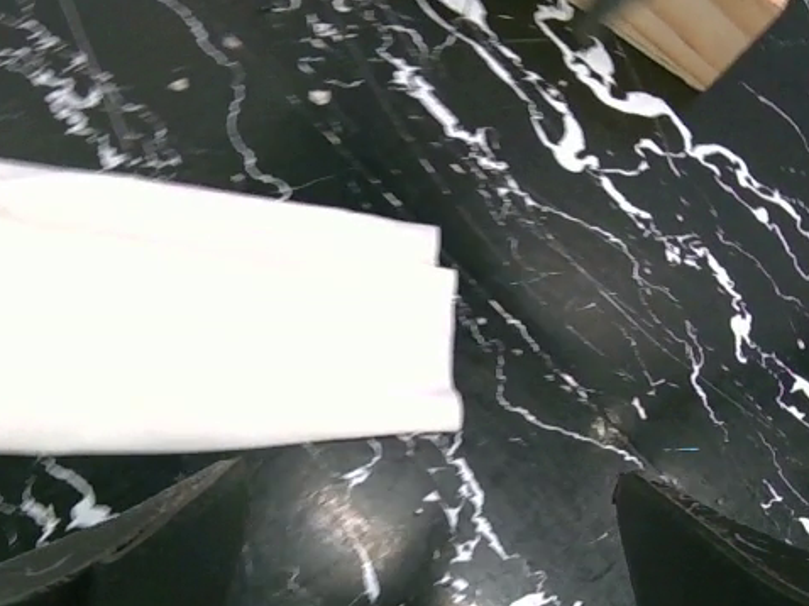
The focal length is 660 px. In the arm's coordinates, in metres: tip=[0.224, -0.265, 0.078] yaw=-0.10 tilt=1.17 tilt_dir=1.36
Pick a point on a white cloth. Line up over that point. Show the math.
White cloth: pixel (90, 312)
Spot straight below the gripper: (381, 520)
Error right in the picture ≈ -0.093 m
Error up in the picture ≈ 0.058 m
Picture right, in the arm's axes = (cos(yaw), sin(yaw)) = (cos(-0.10), sin(-0.10)) = (0.995, -0.100)
Picture up, in the arm's axes = (-sin(yaw), cos(yaw)) = (0.100, 0.995)
Move = error right * picture right + error up * picture up = -0.093 * (0.995, -0.100) + 0.058 * (0.100, 0.995) = (-0.087, 0.067) m
Target = tip + move = (0.224, -0.265) + (-0.087, 0.067) = (0.137, -0.198) m
Length of the move = sqrt((-0.087)^2 + 0.067^2) = 0.110 m
Lined up before the move (within 0.02 m)? 0.110 >= 0.02, so no
